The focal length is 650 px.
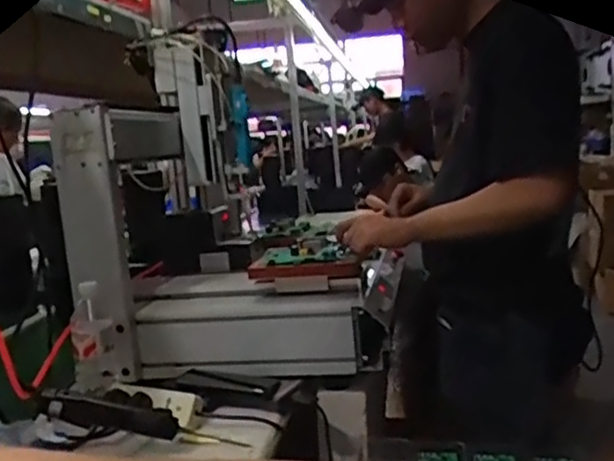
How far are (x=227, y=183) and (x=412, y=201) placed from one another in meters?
0.387

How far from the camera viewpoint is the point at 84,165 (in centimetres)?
106.4

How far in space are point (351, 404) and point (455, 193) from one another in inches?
18.57

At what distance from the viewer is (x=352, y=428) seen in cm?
110.6

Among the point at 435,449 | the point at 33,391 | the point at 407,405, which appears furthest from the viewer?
the point at 407,405

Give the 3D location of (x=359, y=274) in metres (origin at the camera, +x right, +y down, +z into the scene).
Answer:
(0.097, 0.081, 1.197)

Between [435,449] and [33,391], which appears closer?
[33,391]

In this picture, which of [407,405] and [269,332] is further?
[407,405]

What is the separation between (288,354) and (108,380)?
305 millimetres

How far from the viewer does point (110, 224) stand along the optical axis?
107.5cm

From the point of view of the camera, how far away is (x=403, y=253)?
58.07 inches

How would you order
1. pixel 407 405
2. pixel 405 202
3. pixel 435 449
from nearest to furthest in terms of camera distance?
pixel 435 449 < pixel 405 202 < pixel 407 405

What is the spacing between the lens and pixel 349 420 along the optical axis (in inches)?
43.45

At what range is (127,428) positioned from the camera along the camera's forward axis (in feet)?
2.991

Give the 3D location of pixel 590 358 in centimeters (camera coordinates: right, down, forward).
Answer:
(53.2, 24.0, 121.3)

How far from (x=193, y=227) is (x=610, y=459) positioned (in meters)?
1.076

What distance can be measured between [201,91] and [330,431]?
689mm

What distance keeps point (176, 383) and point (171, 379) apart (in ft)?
0.042

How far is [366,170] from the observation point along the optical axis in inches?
94.38

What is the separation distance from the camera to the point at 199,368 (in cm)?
111.4

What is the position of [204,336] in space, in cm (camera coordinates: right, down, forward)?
(-17.6, 18.2, 111.0)

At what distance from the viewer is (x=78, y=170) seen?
1068 mm

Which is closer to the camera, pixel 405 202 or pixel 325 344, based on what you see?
pixel 325 344
